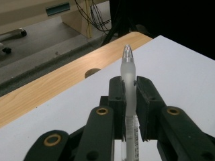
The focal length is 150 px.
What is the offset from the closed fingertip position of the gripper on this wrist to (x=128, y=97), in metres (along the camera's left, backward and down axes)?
(0.002, 0.020, 0.003)

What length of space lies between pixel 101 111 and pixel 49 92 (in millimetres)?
294

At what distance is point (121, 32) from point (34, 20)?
2.354 ft

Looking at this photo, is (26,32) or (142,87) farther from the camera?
(26,32)

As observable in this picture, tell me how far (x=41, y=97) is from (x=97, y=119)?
298 mm

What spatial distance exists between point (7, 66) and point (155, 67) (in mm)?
1412

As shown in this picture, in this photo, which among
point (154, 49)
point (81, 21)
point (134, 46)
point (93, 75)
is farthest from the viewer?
point (81, 21)

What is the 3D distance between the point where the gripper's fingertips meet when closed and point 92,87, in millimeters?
207

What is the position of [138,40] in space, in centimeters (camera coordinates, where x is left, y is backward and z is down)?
(-10.0, -47.0, -13.0)

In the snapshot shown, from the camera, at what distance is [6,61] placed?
4.534 feet

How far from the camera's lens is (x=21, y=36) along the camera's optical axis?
1682 millimetres

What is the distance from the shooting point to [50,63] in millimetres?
1344

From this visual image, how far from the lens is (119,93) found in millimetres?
83

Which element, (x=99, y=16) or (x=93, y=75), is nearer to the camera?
(x=93, y=75)

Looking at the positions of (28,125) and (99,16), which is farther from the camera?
(99,16)

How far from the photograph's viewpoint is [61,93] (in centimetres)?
30.5

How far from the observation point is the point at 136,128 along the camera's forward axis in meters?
0.09

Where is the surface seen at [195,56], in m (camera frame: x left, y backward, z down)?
(-0.232, -0.374, -0.063)

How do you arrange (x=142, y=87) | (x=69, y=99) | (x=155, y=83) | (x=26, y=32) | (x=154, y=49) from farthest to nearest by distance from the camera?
(x=26, y=32)
(x=154, y=49)
(x=155, y=83)
(x=69, y=99)
(x=142, y=87)

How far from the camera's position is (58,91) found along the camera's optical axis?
337 millimetres

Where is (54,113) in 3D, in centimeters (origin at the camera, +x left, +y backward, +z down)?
(9.9, -27.4, 6.0)

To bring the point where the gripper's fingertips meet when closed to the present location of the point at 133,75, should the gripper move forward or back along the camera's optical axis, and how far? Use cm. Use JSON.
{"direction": "back", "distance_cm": 1.8}

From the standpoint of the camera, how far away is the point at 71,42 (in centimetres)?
157.4

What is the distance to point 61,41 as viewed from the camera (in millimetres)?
1592

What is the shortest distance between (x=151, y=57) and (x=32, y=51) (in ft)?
4.64

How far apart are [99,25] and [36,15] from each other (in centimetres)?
73.2

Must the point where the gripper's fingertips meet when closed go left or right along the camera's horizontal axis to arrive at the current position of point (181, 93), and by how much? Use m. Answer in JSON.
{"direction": "right", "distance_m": 0.139}
